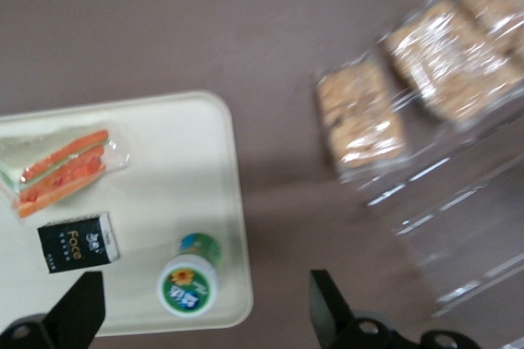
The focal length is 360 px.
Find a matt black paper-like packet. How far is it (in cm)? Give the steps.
Location: (81, 243)
Edges: (42, 250), (114, 236)
Size in the image = √((114 - 42)² + (250 - 236)²) = 73 px
True size ≈ 7.6 cm
Depth = focal length × true size / size in the image = 360 × 7.6 / 73 = 37.5 cm
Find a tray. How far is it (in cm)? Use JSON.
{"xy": [177, 188], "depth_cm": 39.8}
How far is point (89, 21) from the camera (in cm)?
38.2
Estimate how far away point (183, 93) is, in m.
0.382
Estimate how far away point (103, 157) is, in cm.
39.4
